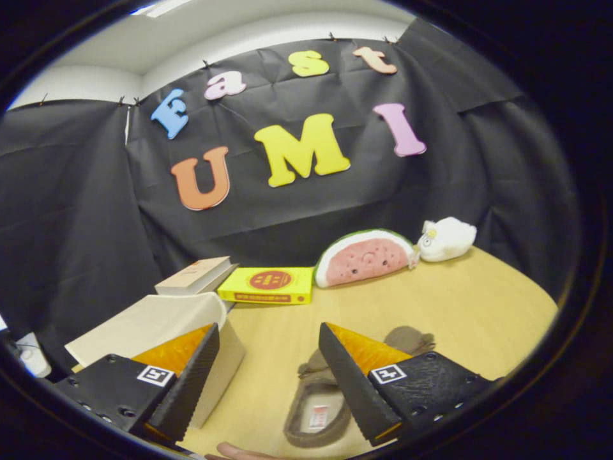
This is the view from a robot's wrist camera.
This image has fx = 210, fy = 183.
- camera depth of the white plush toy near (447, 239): 50 cm
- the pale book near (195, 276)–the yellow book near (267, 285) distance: 23 cm
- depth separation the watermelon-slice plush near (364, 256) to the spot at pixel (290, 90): 24 cm
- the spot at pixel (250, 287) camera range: 53 cm
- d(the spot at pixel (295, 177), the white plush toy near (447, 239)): 65 cm
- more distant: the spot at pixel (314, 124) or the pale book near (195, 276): the spot at pixel (314, 124)
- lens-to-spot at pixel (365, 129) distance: 78 cm
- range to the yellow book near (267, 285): 53 cm
